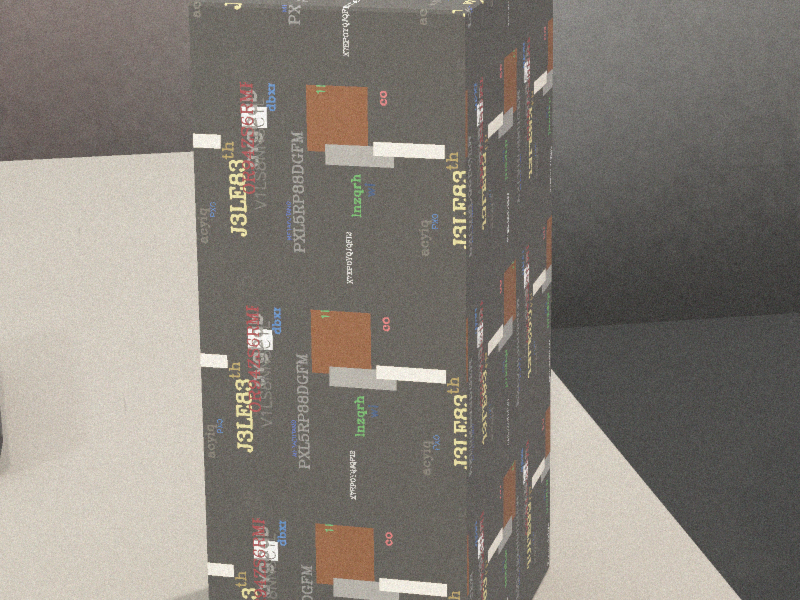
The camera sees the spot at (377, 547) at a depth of 0.587m.
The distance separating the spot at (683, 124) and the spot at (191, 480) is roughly 2.929m.
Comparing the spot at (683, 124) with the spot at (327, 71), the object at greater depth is the spot at (683, 124).
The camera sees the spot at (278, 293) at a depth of 0.576m.
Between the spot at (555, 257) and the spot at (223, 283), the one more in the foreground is the spot at (223, 283).
